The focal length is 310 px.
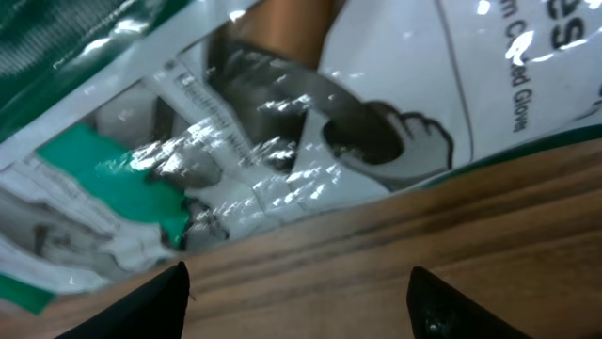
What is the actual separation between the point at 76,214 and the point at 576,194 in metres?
0.135

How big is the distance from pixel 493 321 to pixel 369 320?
91 millimetres

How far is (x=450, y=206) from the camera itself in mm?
93

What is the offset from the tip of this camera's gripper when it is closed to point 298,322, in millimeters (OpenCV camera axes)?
(0, 42, 58)

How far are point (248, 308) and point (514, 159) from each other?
13.0cm

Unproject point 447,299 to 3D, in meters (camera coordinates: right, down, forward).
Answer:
(0.035, 0.031, 0.071)

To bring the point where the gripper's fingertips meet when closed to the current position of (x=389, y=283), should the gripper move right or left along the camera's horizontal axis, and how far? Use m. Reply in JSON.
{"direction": "right", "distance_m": 0.037}

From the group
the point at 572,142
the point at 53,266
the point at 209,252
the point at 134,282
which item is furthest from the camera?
the point at 134,282

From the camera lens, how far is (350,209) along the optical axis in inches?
3.90

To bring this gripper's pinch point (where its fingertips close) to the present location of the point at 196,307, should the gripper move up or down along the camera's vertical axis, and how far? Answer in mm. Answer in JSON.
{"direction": "down", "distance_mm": 37}

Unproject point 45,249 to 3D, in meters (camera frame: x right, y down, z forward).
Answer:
(-0.079, 0.025, 0.095)

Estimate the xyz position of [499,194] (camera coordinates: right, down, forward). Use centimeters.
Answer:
(5.9, 0.7, 8.8)

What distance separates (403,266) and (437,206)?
0.032 m

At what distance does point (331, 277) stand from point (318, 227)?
0.100 feet

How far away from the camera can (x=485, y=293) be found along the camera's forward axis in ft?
0.384

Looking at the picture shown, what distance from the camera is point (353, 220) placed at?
0.102 meters

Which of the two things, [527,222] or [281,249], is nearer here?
[527,222]

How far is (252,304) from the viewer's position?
14.7 centimetres

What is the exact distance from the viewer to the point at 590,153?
2.97 inches

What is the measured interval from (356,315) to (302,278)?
3.6cm

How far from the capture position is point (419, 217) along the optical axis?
0.320ft

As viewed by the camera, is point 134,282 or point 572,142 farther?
point 134,282

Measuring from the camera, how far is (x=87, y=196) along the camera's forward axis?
0.244 feet

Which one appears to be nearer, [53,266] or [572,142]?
[572,142]

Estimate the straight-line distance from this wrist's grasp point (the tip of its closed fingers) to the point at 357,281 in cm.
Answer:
3.9

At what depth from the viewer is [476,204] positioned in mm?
91

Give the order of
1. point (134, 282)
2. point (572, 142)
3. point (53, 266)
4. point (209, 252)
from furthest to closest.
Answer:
point (134, 282)
point (209, 252)
point (53, 266)
point (572, 142)
